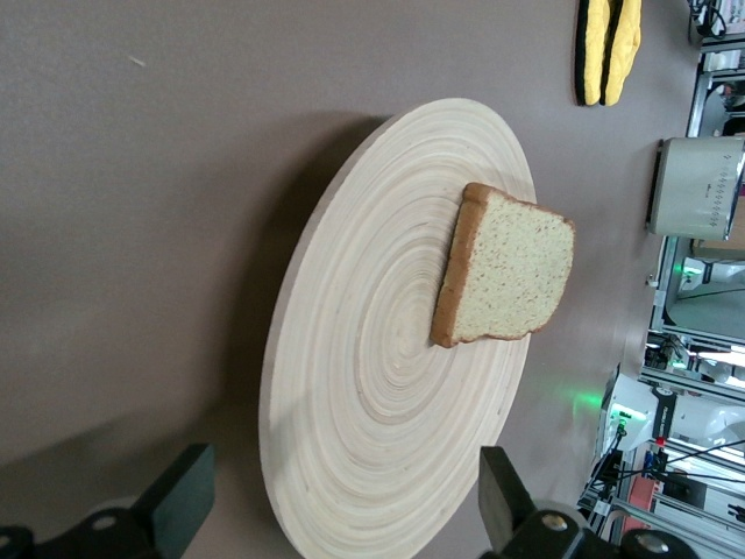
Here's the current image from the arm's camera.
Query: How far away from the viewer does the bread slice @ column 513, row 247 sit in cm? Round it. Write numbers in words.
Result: Thirty-four centimetres.
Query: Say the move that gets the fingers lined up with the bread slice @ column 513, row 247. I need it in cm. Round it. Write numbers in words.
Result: Right eleven centimetres, up seven centimetres.
